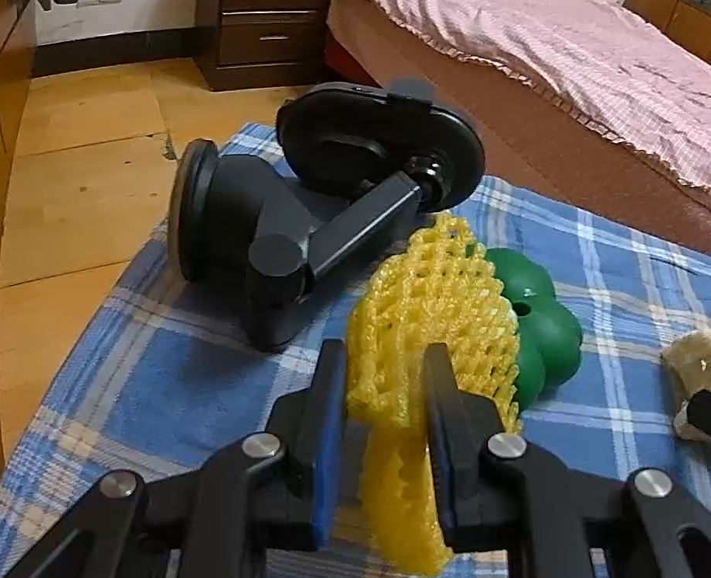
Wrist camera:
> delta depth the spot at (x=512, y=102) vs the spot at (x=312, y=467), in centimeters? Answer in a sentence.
Compared with the spot at (x=312, y=467), the spot at (x=512, y=102) is farther from the lens by 86.7 centimetres.
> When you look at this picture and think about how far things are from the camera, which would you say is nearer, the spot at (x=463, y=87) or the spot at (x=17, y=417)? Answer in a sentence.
Between the spot at (x=463, y=87) and the spot at (x=17, y=417), the one closer to the camera is the spot at (x=17, y=417).
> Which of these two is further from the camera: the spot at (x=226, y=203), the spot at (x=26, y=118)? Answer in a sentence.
Between the spot at (x=226, y=203) and the spot at (x=26, y=118), the object deeper in the scene is the spot at (x=26, y=118).
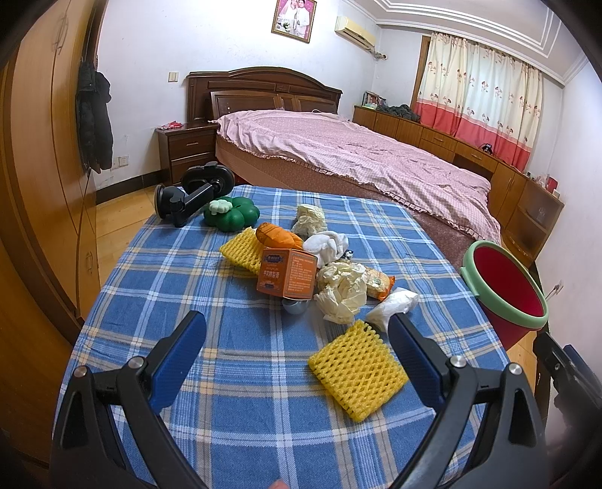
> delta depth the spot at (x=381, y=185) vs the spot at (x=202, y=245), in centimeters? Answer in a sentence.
Compared with the spot at (x=202, y=245), the spot at (x=381, y=185) is farther from the lens by 59.1 centimetres.
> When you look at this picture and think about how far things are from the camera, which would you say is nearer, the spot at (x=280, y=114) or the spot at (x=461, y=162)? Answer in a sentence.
Between the spot at (x=280, y=114) and the spot at (x=461, y=162), the one closer to the camera is the spot at (x=280, y=114).
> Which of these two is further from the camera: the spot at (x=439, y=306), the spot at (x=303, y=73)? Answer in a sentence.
Between the spot at (x=439, y=306) and the spot at (x=303, y=73), the object deeper in the scene is the spot at (x=303, y=73).
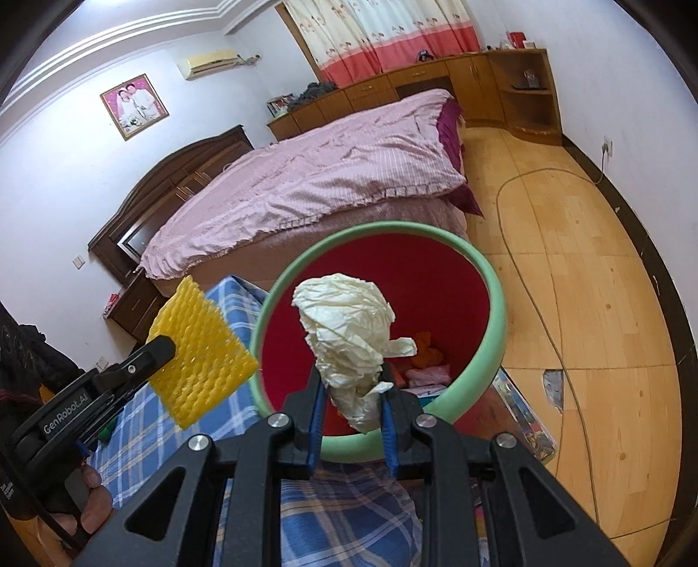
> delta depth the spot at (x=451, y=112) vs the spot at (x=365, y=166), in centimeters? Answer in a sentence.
Compared with the spot at (x=365, y=166), the spot at (x=451, y=112) is farther from the lens by 64.6 centimetres.
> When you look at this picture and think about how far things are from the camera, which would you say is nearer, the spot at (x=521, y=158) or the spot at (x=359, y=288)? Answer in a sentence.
Between the spot at (x=521, y=158) and the spot at (x=359, y=288), the one closer to the camera is the spot at (x=359, y=288).
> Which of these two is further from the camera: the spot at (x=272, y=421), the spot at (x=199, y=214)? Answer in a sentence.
Between the spot at (x=272, y=421) and the spot at (x=199, y=214), the object deeper in the scene is the spot at (x=199, y=214).
